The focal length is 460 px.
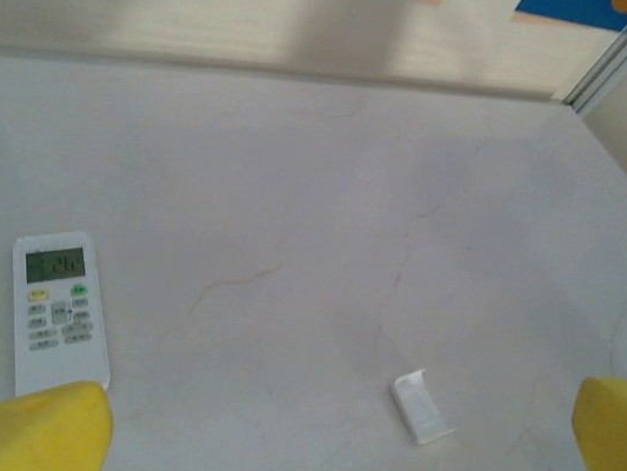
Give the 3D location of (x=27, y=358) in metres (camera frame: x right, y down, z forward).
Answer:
(-0.193, 0.083, 0.319)

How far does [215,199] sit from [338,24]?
0.308m

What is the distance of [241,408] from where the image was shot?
1.139 ft

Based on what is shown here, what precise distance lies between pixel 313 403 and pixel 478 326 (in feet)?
0.634

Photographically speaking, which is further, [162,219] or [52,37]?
[52,37]

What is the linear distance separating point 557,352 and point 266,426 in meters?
0.313

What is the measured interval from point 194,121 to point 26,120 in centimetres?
15.7

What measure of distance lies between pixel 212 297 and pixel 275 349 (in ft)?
0.226

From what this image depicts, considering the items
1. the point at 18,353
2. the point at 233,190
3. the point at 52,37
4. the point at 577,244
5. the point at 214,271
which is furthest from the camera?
the point at 577,244

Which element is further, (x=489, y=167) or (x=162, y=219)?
(x=489, y=167)

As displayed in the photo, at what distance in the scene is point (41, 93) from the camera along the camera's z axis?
0.471m

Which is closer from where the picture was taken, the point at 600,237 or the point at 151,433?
the point at 151,433

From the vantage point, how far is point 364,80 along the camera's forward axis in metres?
0.684

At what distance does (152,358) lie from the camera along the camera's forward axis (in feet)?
1.148

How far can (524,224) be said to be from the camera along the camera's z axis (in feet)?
1.891

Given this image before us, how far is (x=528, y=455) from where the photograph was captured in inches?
15.38

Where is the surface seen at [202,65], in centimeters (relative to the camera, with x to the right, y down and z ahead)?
(-14.0, -21.6, 58.9)

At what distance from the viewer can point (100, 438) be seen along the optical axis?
0.306 feet

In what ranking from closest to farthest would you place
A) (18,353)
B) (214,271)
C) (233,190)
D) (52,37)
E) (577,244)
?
(18,353) < (214,271) < (233,190) < (52,37) < (577,244)

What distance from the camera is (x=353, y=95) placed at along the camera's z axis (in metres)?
0.629

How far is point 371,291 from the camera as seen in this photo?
17.49 inches

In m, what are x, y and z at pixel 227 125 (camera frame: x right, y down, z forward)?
(-0.096, -0.123, 0.521)

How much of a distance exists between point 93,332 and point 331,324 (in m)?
0.189
